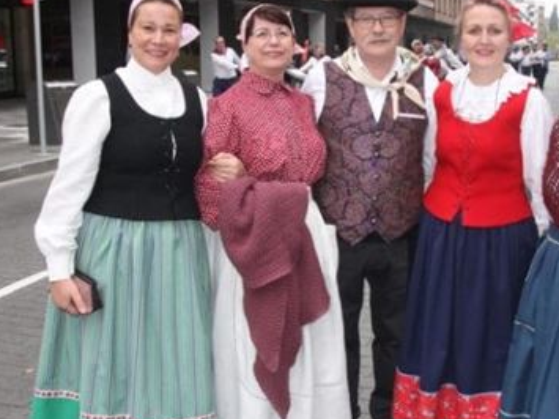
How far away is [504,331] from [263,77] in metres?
1.35

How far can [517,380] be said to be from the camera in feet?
10.3

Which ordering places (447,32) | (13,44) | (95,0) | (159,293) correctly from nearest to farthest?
(159,293)
(95,0)
(13,44)
(447,32)

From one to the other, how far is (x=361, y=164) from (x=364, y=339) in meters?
2.20

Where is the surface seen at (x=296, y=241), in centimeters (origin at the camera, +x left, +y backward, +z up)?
(-6, -303, -11)

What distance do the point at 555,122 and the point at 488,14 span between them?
0.49 m

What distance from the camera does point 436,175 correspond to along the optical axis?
342 centimetres

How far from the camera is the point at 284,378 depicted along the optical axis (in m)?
3.13

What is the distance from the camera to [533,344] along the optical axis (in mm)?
3079

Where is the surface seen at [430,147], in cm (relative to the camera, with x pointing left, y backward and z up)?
(-61, -343, 25)

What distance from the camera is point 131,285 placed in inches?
119

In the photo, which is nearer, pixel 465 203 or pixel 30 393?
pixel 465 203

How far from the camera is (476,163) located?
323 cm

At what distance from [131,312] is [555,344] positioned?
59.1 inches

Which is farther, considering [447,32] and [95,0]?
[447,32]

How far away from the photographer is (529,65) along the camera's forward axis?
1151 inches

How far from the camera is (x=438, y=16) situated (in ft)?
211

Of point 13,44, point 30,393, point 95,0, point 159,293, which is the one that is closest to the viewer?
point 159,293

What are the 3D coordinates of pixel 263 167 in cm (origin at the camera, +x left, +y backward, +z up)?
(6, -308, 15)

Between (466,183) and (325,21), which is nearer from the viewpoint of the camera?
(466,183)

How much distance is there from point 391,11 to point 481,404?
1.59 m

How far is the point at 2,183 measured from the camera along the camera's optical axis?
11681 millimetres

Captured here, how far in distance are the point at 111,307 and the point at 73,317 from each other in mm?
205
